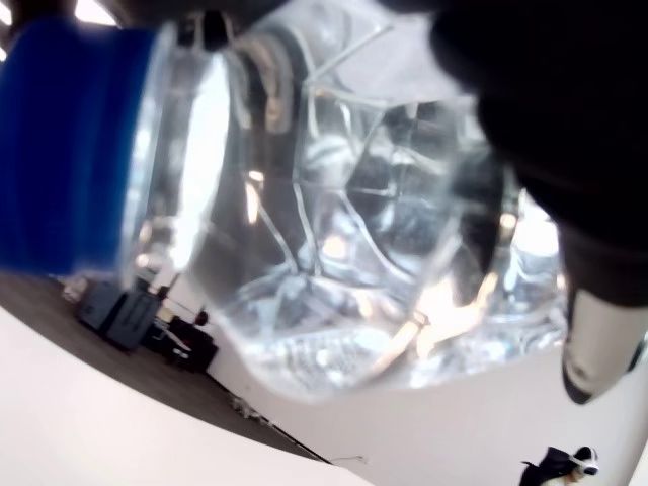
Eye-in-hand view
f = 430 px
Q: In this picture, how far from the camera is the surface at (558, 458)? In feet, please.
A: 6.4
